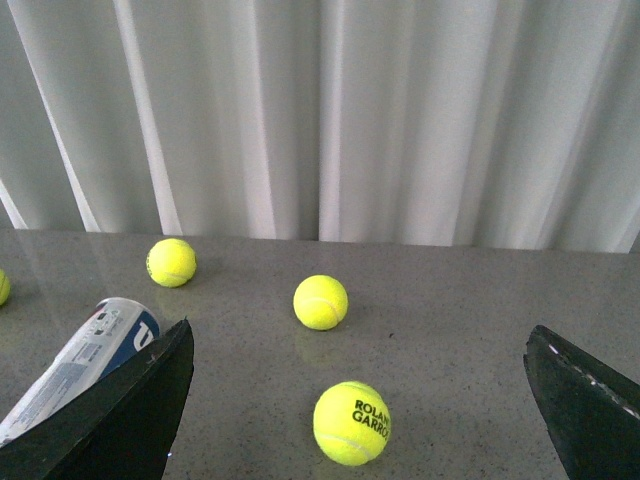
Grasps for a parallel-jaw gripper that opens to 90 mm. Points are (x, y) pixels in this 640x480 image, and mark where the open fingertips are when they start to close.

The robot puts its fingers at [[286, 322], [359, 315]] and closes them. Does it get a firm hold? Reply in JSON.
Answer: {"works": false, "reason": "slips"}

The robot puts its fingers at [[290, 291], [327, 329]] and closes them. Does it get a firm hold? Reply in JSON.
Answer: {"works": true}

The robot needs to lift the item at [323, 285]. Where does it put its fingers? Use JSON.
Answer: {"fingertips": [[285, 307], [355, 303]]}

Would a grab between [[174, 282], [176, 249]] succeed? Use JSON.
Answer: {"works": true}

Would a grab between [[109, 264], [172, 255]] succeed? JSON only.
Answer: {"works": false, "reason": "finger_hits_object"}

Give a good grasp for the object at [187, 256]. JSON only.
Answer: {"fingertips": [[140, 270], [203, 258]]}

